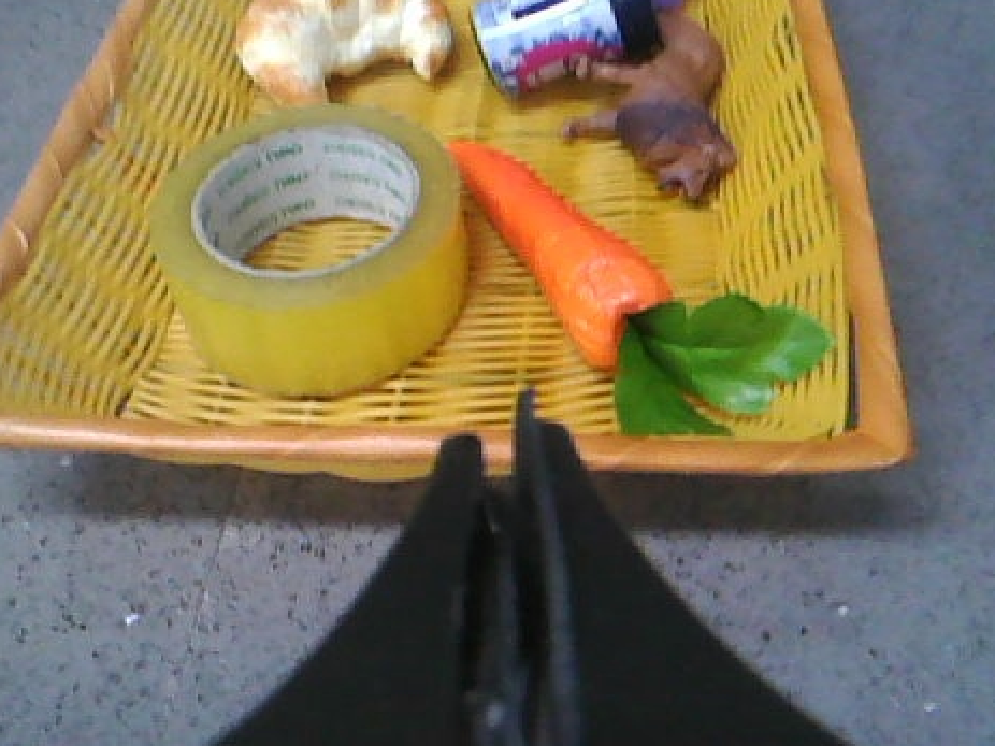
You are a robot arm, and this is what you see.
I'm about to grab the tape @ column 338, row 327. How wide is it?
104mm
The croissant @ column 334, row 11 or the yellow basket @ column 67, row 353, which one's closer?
the yellow basket
